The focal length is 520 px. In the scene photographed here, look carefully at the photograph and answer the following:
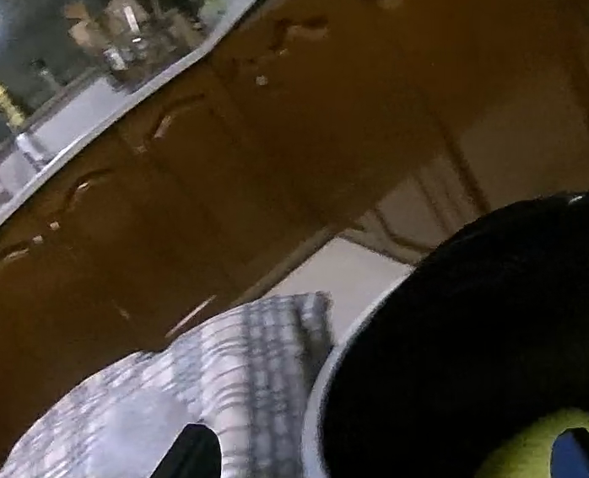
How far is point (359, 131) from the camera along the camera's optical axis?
99.5 centimetres

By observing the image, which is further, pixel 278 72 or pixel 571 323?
pixel 278 72

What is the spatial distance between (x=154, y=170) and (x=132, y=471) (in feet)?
4.455

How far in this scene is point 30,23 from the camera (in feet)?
6.435

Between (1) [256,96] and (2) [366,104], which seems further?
(1) [256,96]

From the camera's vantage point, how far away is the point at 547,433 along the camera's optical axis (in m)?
0.302

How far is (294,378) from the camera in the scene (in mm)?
395

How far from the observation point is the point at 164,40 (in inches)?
72.45

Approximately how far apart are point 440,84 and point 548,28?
0.234m

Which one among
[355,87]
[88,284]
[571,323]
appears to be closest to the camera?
[571,323]

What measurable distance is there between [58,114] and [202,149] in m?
0.764

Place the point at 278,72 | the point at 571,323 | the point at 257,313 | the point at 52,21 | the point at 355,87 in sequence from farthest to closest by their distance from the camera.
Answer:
the point at 52,21 → the point at 278,72 → the point at 355,87 → the point at 257,313 → the point at 571,323

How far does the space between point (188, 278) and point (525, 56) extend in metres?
1.347

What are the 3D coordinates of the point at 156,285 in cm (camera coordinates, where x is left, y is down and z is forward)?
(44.3, 14.0, 162.3)

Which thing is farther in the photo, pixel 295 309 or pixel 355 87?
pixel 355 87

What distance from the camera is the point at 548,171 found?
1.870 ft

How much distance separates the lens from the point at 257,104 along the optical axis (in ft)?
4.728

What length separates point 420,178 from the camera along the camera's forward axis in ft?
2.940

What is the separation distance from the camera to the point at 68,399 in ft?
2.574

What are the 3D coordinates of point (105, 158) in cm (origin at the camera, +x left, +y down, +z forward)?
(58.3, -25.5, 152.1)

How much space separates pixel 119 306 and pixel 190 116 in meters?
0.628

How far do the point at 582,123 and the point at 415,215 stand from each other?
1.899ft

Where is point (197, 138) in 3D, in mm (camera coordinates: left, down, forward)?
(305, -313, 1590)
